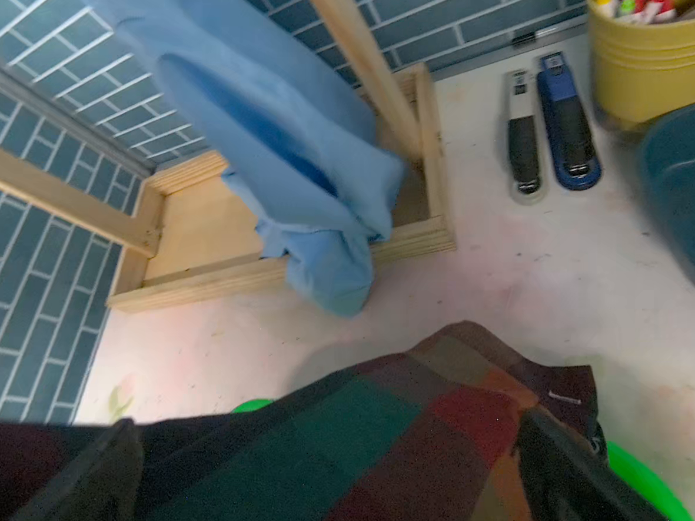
Robot, is the yellow cup at (x=665, y=65) under 29 inches from your finger tips?
A) No
B) Yes

B) Yes

